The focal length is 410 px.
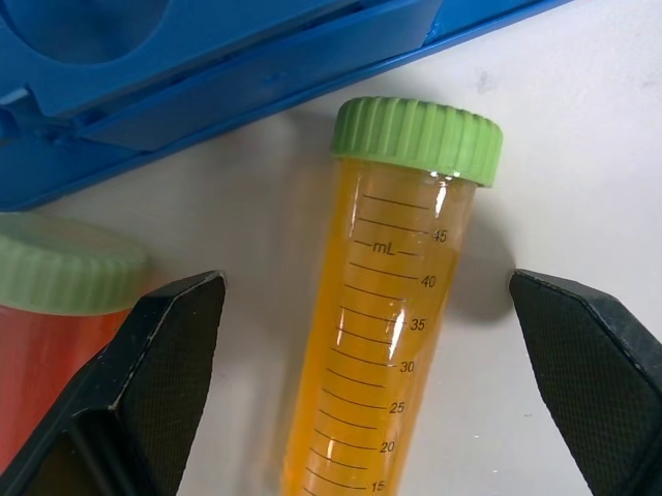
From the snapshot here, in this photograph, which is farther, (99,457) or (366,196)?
(366,196)

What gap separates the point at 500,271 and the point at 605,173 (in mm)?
35

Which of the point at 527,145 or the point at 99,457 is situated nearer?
the point at 99,457

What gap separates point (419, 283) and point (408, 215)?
1.5cm

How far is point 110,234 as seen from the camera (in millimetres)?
105

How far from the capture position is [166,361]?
0.069 metres

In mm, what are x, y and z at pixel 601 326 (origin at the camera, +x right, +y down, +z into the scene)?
(44, 13, 67)

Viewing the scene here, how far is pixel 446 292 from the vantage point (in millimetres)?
91

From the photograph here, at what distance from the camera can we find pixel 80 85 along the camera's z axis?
60mm

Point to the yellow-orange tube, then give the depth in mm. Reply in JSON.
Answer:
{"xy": [388, 311], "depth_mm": 85}

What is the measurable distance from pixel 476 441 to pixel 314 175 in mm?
80

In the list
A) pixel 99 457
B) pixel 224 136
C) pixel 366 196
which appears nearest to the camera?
pixel 99 457

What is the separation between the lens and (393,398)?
8.9 centimetres

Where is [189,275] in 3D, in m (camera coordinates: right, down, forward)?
(-0.038, 0.007, 0.109)

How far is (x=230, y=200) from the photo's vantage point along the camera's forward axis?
10.6cm

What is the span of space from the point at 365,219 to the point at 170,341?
4.4 centimetres

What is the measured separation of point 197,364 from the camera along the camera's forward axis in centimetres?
8.3

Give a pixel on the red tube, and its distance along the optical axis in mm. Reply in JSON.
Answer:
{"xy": [52, 331], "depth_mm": 84}

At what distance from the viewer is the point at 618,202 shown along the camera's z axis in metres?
0.100
